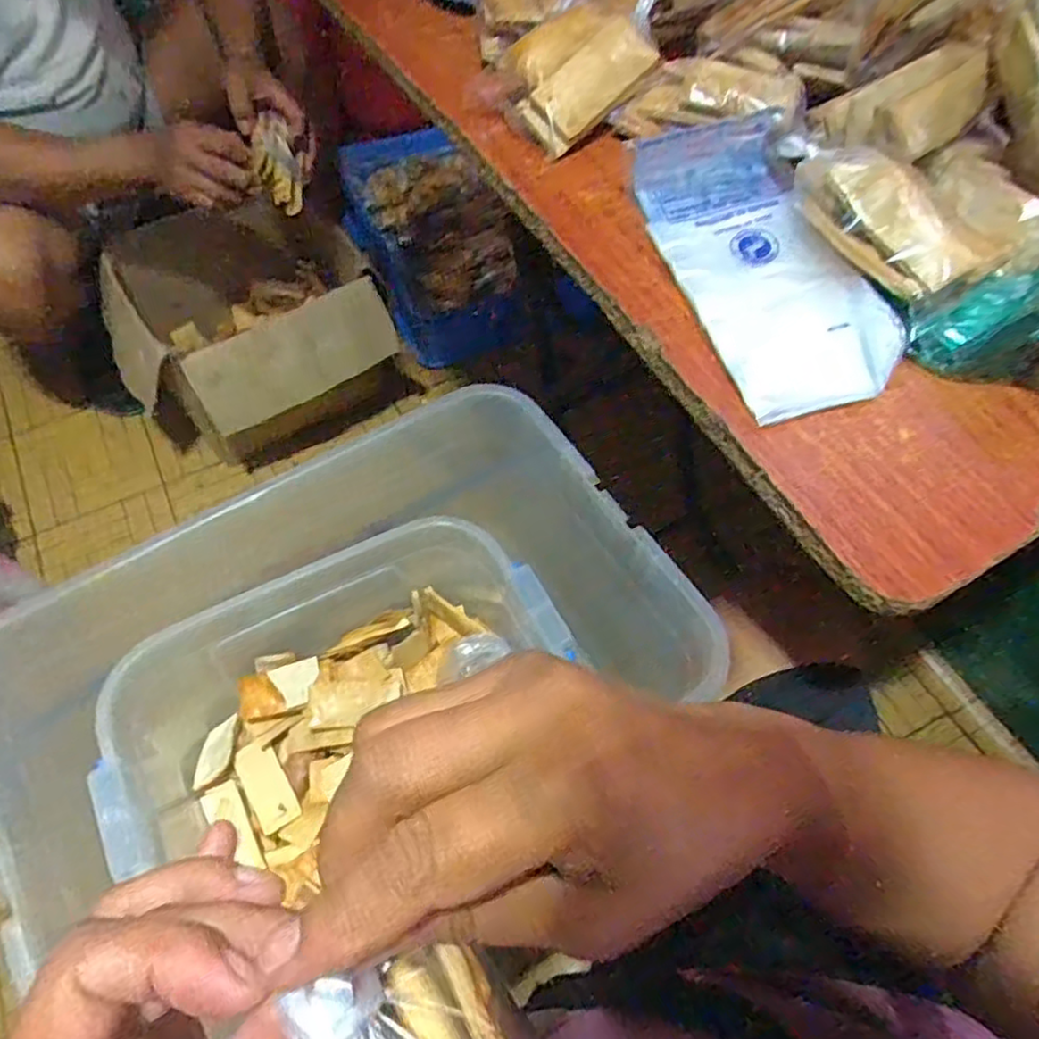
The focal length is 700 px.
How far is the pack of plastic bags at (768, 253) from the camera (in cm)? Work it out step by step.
Endpoints: (685, 128), (844, 406)
True size ≈ 19.0 cm
Apparent size = √((844 − 685)² + (406 − 128)²) = 320 px
Depth = focal length × true size ÷ apparent size = 700 × 19.0 ÷ 320 = 41.6 cm
